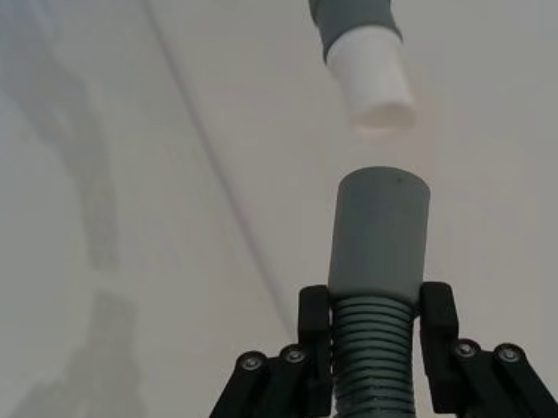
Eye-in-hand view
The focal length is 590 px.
* **pixel (239, 263)/pixel (131, 249) farther from lens:** pixel (239, 263)
* **pixel (242, 180)/pixel (192, 237) farther from lens:** pixel (242, 180)
* **pixel (487, 252)/pixel (273, 202) farther from lens:** pixel (273, 202)
* **pixel (475, 144) depth from viewpoint:** 0.52 meters
